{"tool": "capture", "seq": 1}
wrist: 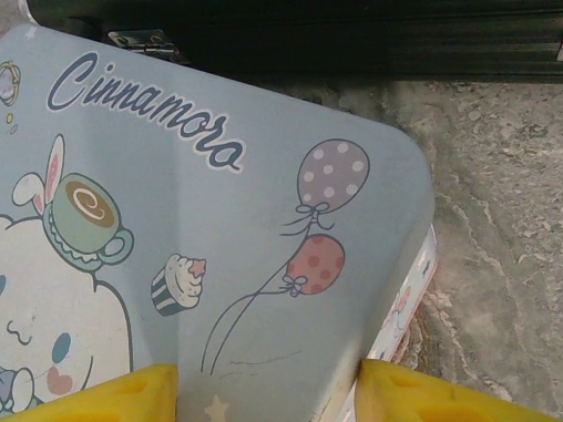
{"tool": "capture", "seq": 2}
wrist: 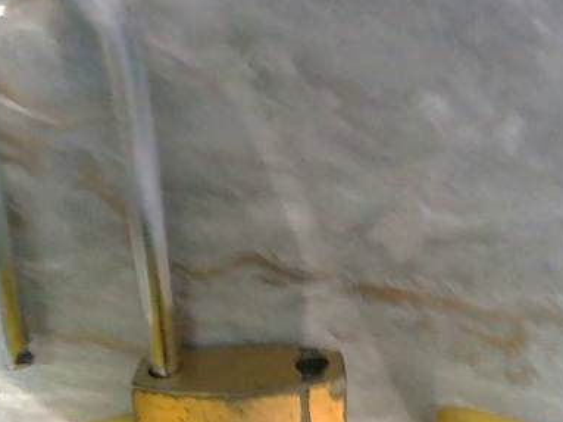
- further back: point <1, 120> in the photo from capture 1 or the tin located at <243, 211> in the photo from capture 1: point <1, 120> in the photo from capture 1
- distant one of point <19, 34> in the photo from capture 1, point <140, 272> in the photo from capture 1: point <19, 34> in the photo from capture 1
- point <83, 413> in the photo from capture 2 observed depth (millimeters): 92
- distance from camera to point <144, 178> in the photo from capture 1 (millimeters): 112
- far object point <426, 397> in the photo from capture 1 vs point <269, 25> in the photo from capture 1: point <269, 25> in the photo from capture 1
